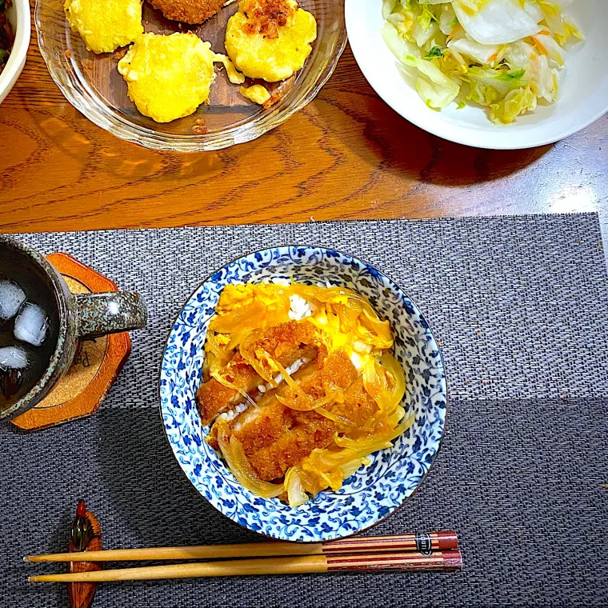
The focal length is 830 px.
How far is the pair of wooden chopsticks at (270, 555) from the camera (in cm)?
43.0
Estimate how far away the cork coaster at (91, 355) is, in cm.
44.9
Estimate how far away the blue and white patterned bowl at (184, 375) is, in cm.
39.7
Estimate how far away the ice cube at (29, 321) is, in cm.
39.2
